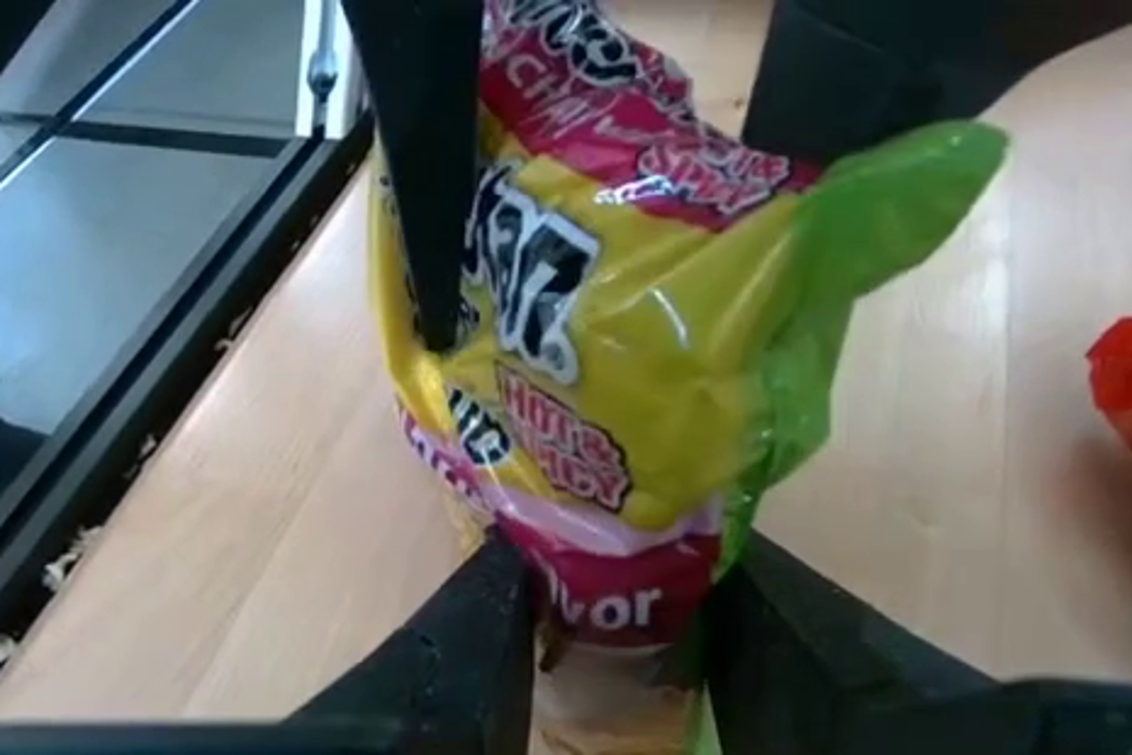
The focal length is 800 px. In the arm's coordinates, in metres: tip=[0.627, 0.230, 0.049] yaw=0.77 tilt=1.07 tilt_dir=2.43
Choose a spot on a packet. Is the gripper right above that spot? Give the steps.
Packet: pixel (677, 254)
Spot straight below the gripper: (592, 573)
Offset right in the image ~ 0.012 m
Offset up in the image ~ 0.002 m
Image right, in the arm's axes = (cos(yaw), sin(yaw)) = (cos(0.77), sin(0.77)) = (0.718, 0.696)
Image up, in the arm's axes = (-sin(yaw), cos(yaw)) = (-0.696, 0.718)
Move = offset right * image right + offset up * image up = 0.012 * (0.718, 0.696) + 0.002 * (-0.696, 0.718) = (0.007, 0.010) m
New position = tip + move = (0.627, 0.230) + (0.007, 0.010) = (0.634, 0.240) m
Length of the move = sqrt(0.007**2 + 0.010**2) = 0.012 m
Lined up (within 0.02 m)? 0.012 < 0.02, so yes
